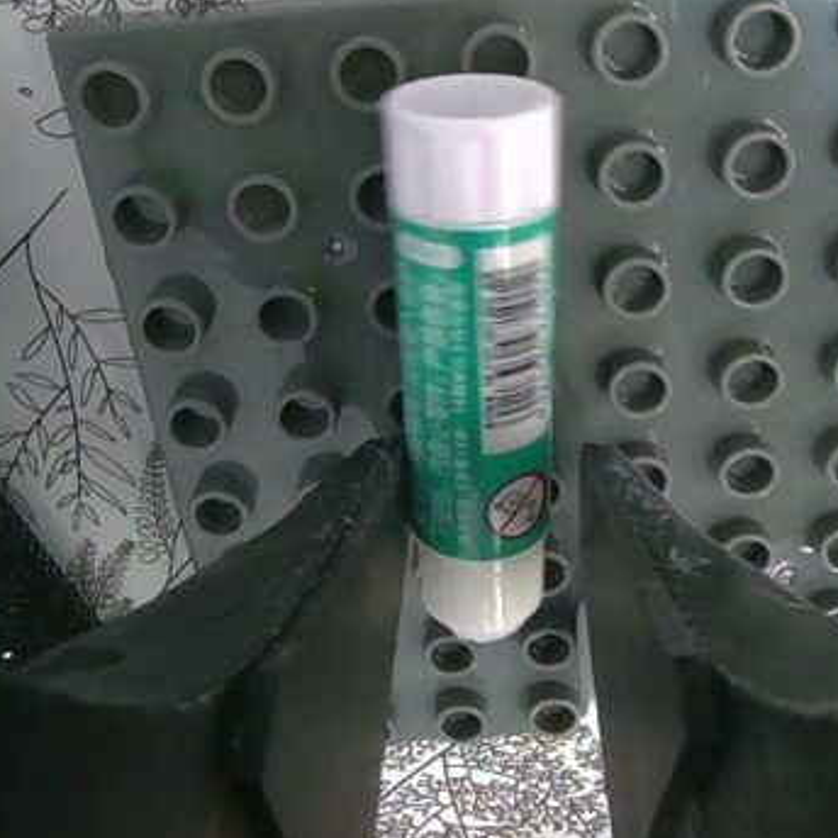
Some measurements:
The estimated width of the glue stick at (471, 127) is 0.018 metres.
